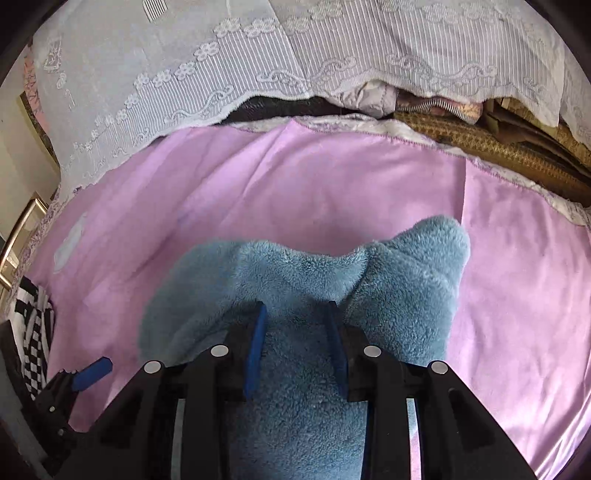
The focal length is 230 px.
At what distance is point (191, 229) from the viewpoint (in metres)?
0.255

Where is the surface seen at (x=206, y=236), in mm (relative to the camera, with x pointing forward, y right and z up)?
(246, -103, 17)

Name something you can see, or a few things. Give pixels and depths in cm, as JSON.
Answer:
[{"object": "blue fleece garment", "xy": [310, 295], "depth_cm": 11.5}]

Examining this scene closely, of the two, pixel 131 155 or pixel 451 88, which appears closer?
pixel 451 88

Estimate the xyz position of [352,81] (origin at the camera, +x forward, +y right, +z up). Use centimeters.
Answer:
(28.2, 9.0, 27.2)

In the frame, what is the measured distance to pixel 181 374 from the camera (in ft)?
0.219

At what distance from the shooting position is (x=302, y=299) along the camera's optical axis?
11.5cm

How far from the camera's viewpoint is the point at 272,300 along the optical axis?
0.377ft

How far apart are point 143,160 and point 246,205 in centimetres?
28.0

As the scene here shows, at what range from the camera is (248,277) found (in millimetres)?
116

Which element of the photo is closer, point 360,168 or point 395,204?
point 395,204

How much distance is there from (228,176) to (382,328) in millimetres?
253

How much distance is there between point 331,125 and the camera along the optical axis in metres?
0.300

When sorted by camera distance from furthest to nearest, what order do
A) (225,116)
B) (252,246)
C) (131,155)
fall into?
(131,155) > (225,116) > (252,246)

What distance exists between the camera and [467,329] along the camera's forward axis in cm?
14.3

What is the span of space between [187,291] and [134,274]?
176mm

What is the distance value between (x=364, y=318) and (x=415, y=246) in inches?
1.83

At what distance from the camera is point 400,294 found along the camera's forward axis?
3.97 inches
